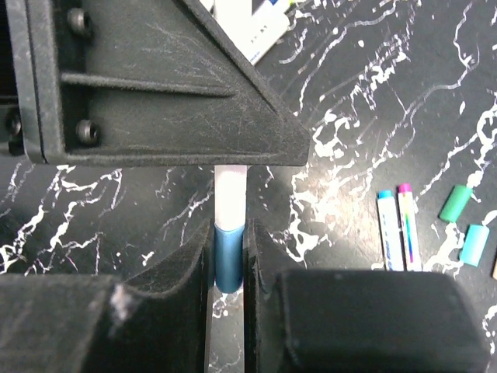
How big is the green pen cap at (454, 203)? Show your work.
Physical span ≈ 3.2 cm
Edges: (445, 221), (465, 185)
Span in pixels = sqrt((465 - 445)^2 + (221 - 185)^2) = 41 px
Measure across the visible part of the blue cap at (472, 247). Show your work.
Physical span ≈ 3.1 cm
Edges: (467, 264), (480, 225)
Span in pixels = sqrt((480 - 467)^2 + (264 - 225)^2) = 41 px
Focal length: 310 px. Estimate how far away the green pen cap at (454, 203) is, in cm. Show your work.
Distance from the camera = focal length * physical span / span in pixels = 310 * 3.2 / 41 = 24.2 cm
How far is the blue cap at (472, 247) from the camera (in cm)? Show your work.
Distance from the camera = focal length * physical span / span in pixels = 310 * 3.1 / 41 = 23.4 cm
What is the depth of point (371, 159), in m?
0.263
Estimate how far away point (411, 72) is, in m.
0.264
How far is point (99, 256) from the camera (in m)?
0.303
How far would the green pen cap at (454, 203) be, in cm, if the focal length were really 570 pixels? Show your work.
Distance from the camera = focal length * physical span / span in pixels = 570 * 3.2 / 41 = 44.5 cm
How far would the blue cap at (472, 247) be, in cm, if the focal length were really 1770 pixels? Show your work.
Distance from the camera = focal length * physical span / span in pixels = 1770 * 3.1 / 41 = 133.8 cm
